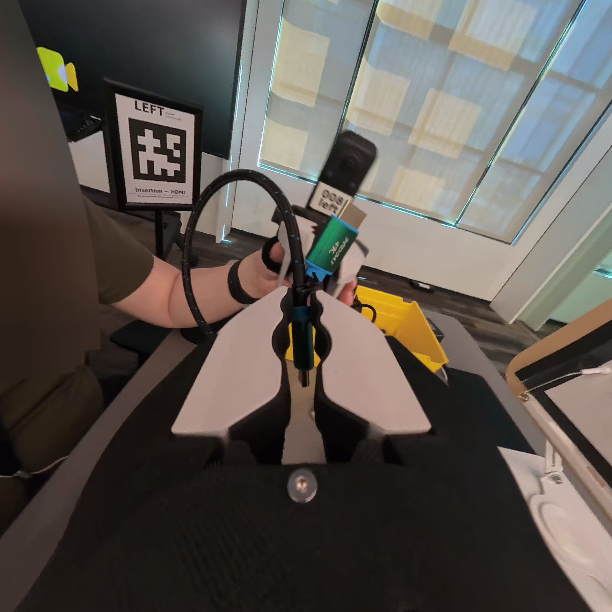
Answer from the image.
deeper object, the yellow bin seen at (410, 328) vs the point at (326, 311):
the yellow bin seen at (410, 328)
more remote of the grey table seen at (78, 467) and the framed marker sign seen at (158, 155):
the framed marker sign
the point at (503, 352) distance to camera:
2.33 metres
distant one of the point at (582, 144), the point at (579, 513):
the point at (582, 144)
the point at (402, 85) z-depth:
2.26 metres
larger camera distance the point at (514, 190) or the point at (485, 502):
the point at (514, 190)
